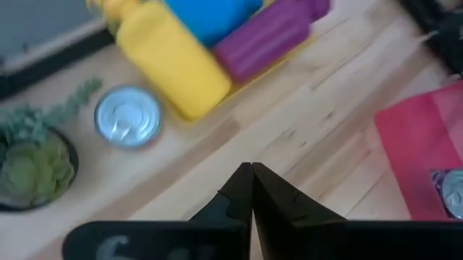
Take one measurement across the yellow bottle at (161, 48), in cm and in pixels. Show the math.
Real size ~ 7.1 cm
Endpoints: (139, 69), (184, 28)
Apparent size = sqrt((184 - 139)**2 + (69 - 28)**2) = 61 px
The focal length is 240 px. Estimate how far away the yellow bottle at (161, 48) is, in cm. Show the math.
Distance = focal length * real size / apparent size = 240 * 7.1 / 61 = 27.9 cm
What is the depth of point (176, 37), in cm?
26.4
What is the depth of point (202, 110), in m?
0.286
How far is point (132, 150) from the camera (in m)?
0.335
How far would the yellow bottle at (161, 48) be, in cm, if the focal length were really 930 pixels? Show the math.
Distance = focal length * real size / apparent size = 930 * 7.1 / 61 = 108.2 cm
